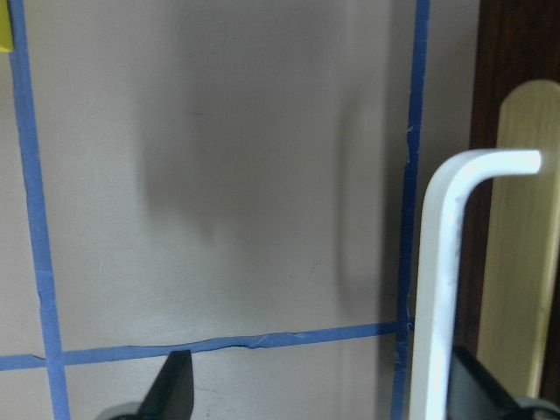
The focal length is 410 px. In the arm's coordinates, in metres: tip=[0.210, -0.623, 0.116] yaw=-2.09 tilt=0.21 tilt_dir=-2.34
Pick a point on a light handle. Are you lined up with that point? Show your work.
Light handle: pixel (442, 281)
Where the gripper would land: (265, 267)
Offset right in the picture ≈ 0.056 m
Offset up in the picture ≈ 0.025 m, after correcting for the viewing angle (in raw pixels, the point is below the landing spot)
Picture right, in the arm's axes = (cos(yaw), sin(yaw)) = (cos(-2.09), sin(-2.09)) = (-0.496, -0.868)
Picture up, in the arm's axes = (-sin(yaw), cos(yaw)) = (0.868, -0.496)
Move = offset right × picture right + offset up × picture up = 0.056 × (-0.496, -0.868) + 0.025 × (0.868, -0.496) = (-0.006, -0.061) m
Goal = tip + move = (0.210, -0.623) + (-0.006, -0.061) = (0.204, -0.684) m
Distance to move = √((-0.006)² + (-0.061)²) = 0.061 m
Lined up (within 0.02 m)? 0.061 ≥ 0.02, so no
